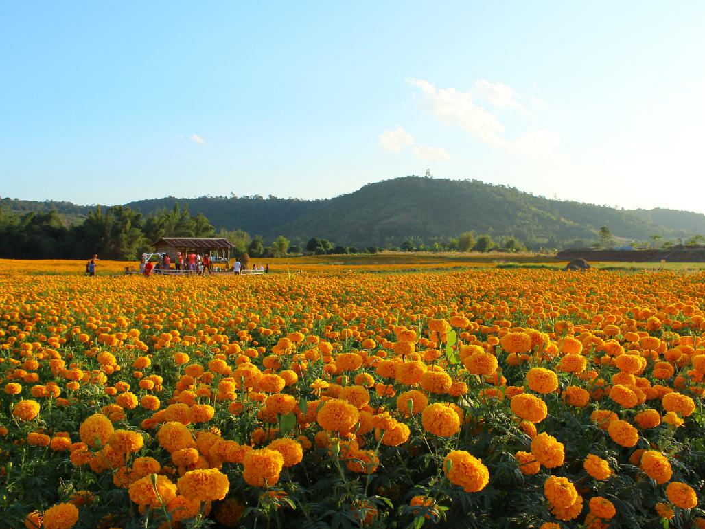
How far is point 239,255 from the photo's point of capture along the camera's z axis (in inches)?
2813

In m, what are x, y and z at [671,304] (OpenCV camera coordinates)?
(5.18, 0.64, 7.53)

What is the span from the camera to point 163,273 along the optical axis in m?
29.9

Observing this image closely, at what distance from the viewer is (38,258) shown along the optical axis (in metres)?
59.1

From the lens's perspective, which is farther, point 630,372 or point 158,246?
point 158,246

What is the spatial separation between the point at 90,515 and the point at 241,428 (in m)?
0.93

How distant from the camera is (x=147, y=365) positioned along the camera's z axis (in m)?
4.08

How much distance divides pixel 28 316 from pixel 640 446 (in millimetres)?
9111

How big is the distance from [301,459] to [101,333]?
4.80 m

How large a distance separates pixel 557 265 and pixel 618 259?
601 inches

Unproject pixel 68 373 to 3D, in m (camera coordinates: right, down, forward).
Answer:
(-2.37, 0.91, 3.81)

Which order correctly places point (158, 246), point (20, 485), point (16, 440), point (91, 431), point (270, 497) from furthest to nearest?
point (158, 246), point (16, 440), point (20, 485), point (91, 431), point (270, 497)

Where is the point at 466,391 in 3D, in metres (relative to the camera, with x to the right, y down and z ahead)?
(0.67, 0.74, 2.71)

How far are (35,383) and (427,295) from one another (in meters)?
8.87

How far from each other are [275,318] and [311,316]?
62 centimetres

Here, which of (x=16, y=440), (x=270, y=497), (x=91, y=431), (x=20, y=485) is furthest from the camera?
(x=16, y=440)

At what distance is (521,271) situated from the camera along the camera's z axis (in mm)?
22427

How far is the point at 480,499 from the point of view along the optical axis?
2281mm

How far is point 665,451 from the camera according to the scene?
2.60 m

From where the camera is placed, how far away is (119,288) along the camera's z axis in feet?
42.6

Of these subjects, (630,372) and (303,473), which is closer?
(303,473)

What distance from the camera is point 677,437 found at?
121 inches

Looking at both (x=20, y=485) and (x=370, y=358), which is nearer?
(x=20, y=485)
